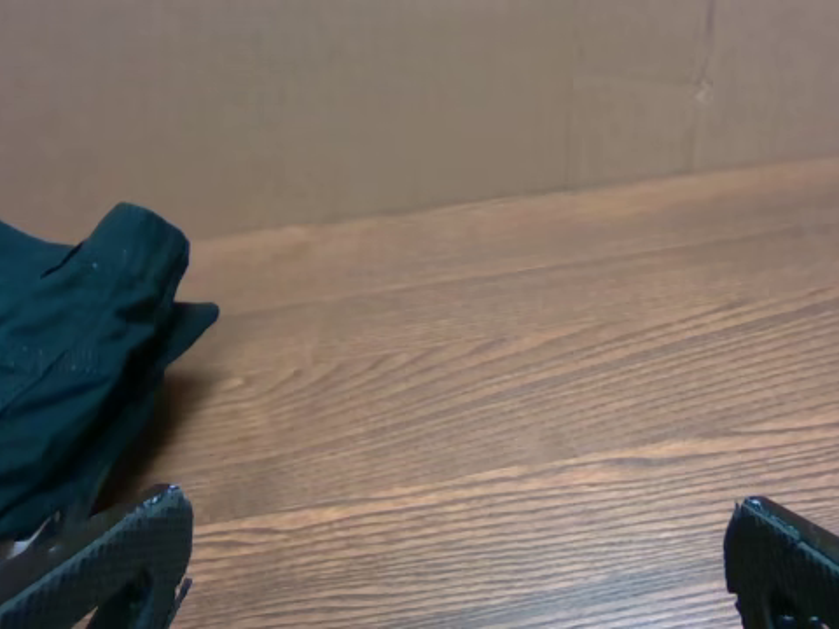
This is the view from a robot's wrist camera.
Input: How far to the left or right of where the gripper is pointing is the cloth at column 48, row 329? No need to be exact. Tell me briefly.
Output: Best guess: 191 millimeters left.
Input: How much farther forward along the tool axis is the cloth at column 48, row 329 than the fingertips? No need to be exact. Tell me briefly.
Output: Something like 158 millimeters.
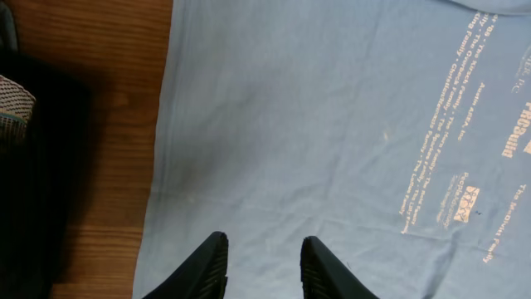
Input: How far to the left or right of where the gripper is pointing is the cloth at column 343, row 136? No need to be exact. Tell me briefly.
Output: Best guess: 72 millimeters right.
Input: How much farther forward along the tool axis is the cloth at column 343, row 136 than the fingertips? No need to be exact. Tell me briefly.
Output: Something like 160 millimeters.
